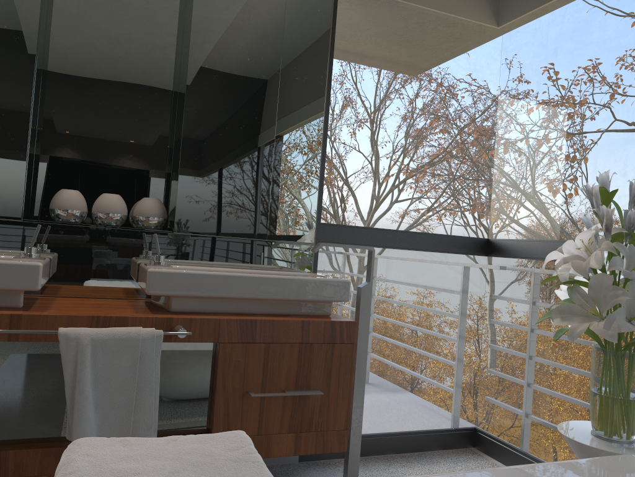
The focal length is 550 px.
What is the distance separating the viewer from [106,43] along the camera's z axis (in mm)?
2343

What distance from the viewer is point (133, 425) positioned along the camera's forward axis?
5.42ft

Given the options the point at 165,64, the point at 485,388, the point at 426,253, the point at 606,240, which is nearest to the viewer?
the point at 606,240

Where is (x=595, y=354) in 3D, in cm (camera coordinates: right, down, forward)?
(82, 36, 162)

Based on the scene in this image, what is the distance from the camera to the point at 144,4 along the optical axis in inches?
94.5

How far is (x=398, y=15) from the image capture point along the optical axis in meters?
8.36

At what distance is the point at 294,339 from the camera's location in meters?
1.95

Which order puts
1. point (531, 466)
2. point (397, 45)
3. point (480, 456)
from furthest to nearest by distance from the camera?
point (397, 45)
point (480, 456)
point (531, 466)

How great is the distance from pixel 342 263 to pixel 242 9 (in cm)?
648

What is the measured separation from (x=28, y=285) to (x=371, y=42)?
285 inches

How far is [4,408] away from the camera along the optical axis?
165 centimetres

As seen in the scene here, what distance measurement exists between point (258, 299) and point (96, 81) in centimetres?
119

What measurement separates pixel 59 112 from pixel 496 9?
2.18 m

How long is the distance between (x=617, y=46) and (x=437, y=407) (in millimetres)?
5175

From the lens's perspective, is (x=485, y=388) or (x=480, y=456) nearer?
(x=480, y=456)

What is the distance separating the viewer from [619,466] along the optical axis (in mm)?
1309

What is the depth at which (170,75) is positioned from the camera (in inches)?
96.2

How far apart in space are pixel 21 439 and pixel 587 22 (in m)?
5.00

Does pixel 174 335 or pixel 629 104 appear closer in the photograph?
pixel 174 335

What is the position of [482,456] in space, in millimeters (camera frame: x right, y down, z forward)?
(814, 1105, 2720)

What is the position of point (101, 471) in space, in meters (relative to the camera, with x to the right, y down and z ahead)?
(-0.30, 0.34, 0.78)

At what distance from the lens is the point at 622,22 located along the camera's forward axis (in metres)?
4.48

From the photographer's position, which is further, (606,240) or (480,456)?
(480,456)
